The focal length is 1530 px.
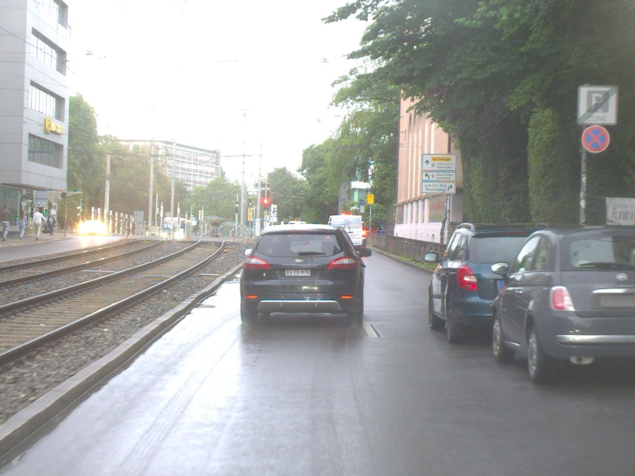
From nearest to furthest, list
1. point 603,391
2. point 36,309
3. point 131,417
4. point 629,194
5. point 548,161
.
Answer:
point 131,417 < point 603,391 < point 36,309 < point 629,194 < point 548,161

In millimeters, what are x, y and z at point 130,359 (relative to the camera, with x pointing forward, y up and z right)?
(15863, -1248, -1938)

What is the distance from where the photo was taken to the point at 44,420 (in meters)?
10.9

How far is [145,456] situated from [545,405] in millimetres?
4342

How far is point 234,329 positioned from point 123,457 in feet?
37.6

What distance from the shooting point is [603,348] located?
14.0 meters

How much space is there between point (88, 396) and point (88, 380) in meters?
0.55

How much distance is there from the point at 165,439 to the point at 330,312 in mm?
11725

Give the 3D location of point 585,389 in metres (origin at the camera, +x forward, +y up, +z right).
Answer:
(13.96, -1.37, 2.43)

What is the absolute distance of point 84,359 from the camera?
16099 millimetres

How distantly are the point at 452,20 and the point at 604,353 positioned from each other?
2046 cm

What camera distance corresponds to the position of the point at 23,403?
12175 millimetres

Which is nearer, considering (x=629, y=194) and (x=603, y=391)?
(x=603, y=391)

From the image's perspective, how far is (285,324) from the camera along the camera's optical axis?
21836mm

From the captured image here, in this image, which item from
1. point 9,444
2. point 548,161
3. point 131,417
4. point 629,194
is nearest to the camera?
point 9,444

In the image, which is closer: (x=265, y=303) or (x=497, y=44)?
(x=265, y=303)

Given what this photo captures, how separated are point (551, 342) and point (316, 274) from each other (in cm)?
745

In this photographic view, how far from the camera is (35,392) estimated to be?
1295 cm

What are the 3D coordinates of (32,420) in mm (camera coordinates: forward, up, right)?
(10793, -1278, -2008)

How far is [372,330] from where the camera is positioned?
20551mm

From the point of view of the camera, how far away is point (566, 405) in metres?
13.2

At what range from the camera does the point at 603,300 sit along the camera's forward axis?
556 inches
